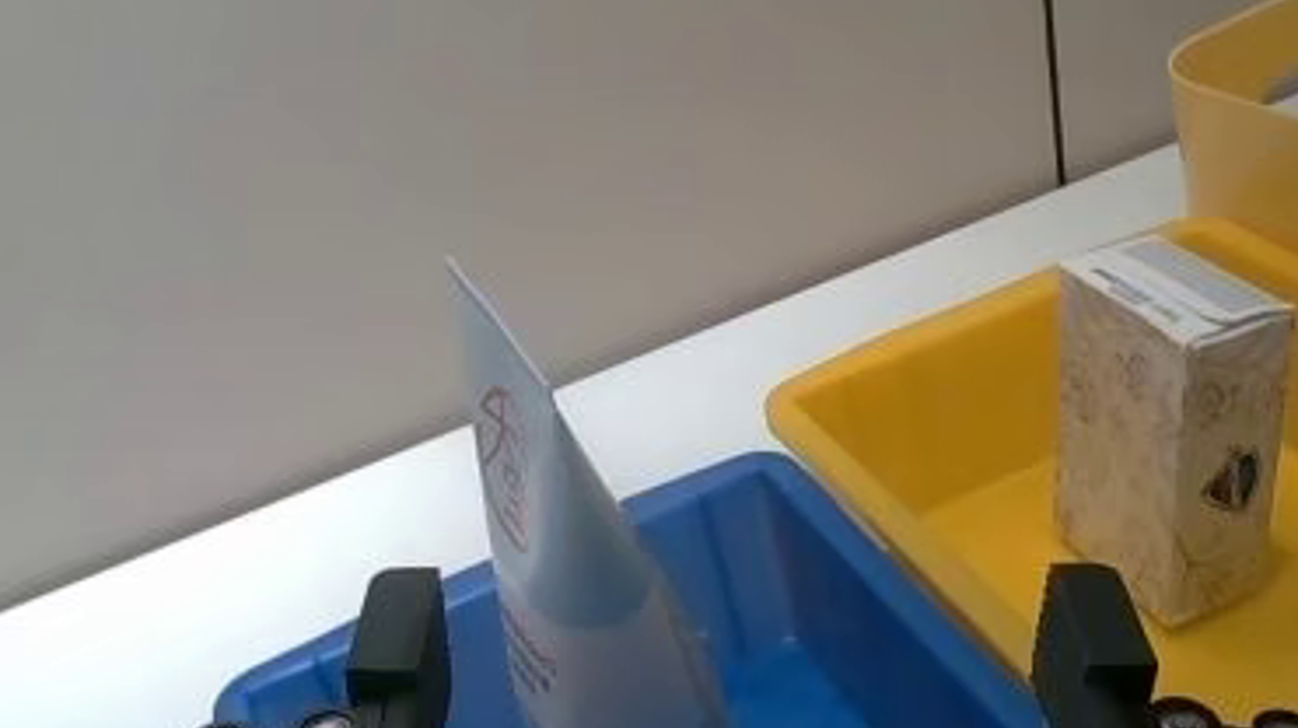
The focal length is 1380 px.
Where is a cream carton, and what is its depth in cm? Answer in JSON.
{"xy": [1173, 351], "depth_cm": 36.2}
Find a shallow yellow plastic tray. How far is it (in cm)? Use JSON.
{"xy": [925, 425], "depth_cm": 45.6}
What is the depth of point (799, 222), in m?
0.60
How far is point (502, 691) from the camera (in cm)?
39.6
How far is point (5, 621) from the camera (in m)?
0.52
